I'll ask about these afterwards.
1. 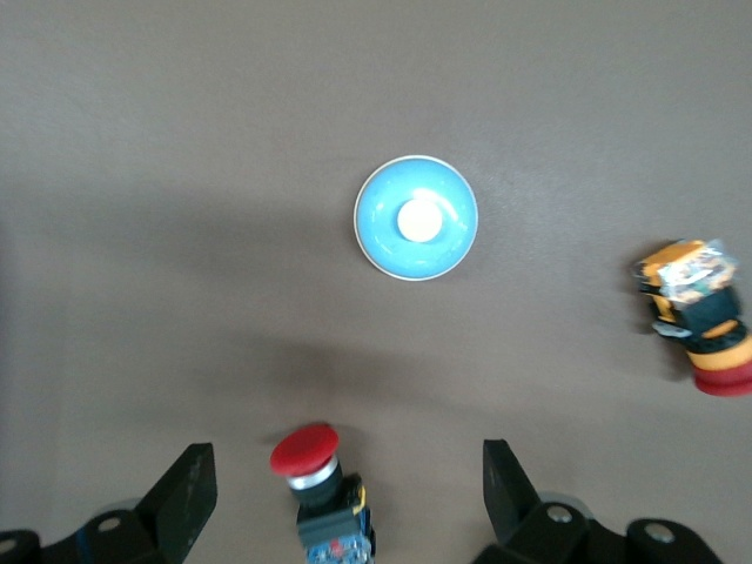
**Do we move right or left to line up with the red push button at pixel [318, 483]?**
Left, no doubt.

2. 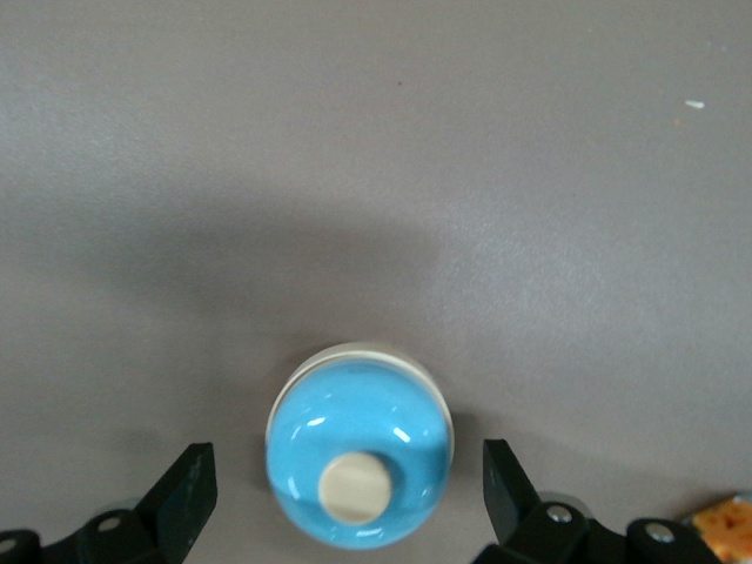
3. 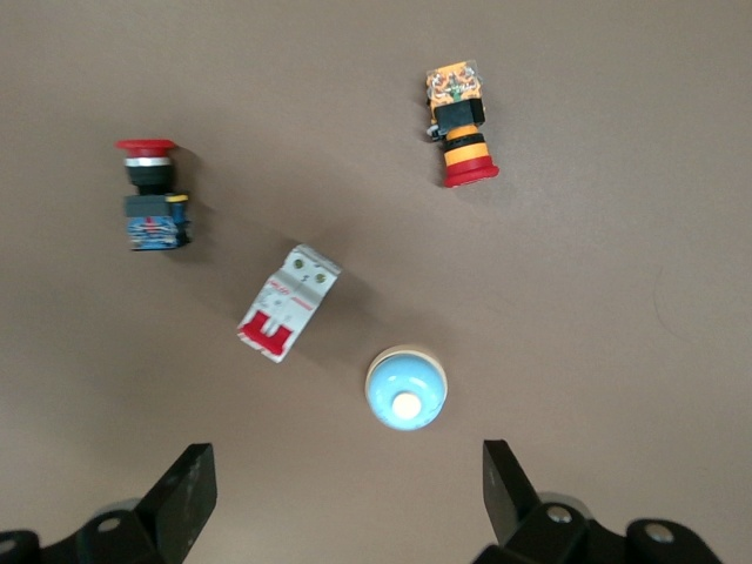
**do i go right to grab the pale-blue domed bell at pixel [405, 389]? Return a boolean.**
True

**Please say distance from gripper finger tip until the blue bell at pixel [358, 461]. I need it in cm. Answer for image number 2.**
3.9 centimeters away.

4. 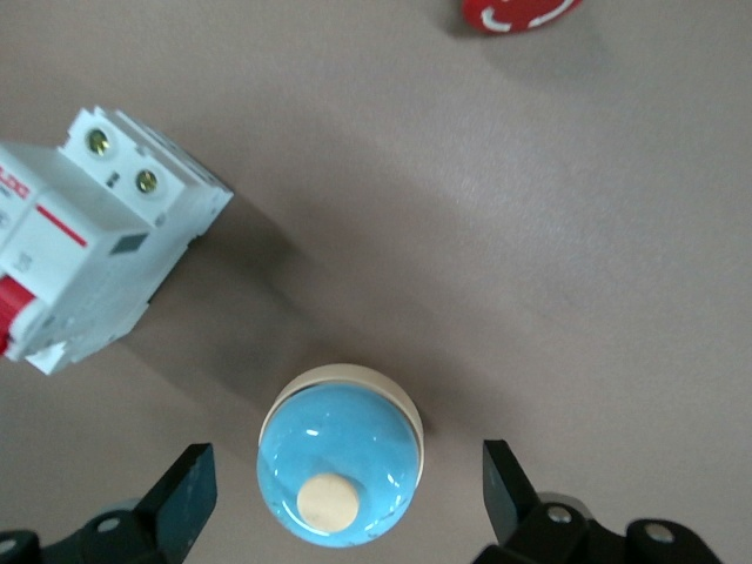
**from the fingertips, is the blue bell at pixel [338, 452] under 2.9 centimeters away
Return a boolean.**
True

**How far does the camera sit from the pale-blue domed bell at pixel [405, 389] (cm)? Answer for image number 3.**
I'd estimate 33.0 centimeters.

